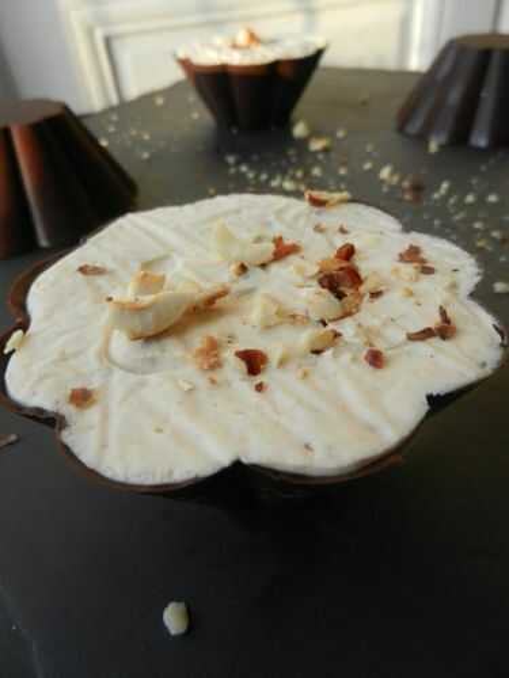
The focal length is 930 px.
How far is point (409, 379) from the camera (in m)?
0.25
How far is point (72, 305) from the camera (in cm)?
27.6
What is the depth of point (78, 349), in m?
0.26
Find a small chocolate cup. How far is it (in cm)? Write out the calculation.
Position in the image: (253, 90)
Edge pixels: (198, 94), (306, 86)
Size in pixels = sqrt((306 - 198)^2 + (94 - 86)^2) = 108 px
Actual size: about 5.3 cm
Distance from the camera = focal length * actual size / size in pixels = 930 * 5.3 / 108 = 45.6 cm
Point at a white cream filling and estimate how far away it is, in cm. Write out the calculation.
Position in the image: (250, 53)
Edge pixels: (177, 56), (325, 46)
Size in pixels = sqrt((325 - 177)^2 + (56 - 46)^2) = 148 px
Actual size: about 7.4 cm
Distance from the camera = focal length * actual size / size in pixels = 930 * 7.4 / 148 = 46.5 cm
